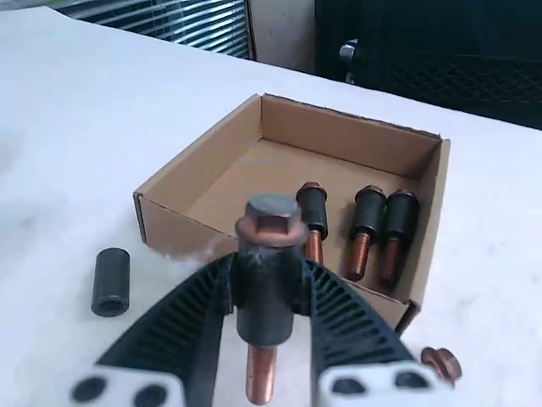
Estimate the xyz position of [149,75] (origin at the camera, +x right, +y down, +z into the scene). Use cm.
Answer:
(-15.2, -15.0, 45.1)

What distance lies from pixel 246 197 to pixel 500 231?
18.0 centimetres

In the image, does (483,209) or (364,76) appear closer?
(483,209)

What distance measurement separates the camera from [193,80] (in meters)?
0.445

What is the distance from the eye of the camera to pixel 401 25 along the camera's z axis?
66.5cm

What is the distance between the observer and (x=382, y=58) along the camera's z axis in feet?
2.340

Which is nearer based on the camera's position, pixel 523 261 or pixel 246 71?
pixel 523 261

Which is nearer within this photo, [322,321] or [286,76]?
[322,321]

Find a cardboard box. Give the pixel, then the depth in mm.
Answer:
[196,181], 256 mm

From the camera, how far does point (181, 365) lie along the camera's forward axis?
0.081 metres

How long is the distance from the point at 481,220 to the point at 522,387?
0.410ft

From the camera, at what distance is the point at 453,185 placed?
12.16 inches

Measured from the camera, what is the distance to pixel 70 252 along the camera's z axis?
235 mm

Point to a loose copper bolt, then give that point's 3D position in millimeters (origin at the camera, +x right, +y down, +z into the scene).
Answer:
[442,364], at (74, 72, 173)

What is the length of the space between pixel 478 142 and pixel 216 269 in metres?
0.330

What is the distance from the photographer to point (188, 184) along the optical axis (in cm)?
24.7

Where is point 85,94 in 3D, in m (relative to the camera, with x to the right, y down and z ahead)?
(-0.203, -0.115, 0.404)

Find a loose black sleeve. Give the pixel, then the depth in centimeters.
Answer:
(111, 281), 20.1 centimeters

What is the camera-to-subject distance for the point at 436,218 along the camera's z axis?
0.205 m

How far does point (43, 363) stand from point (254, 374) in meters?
0.113
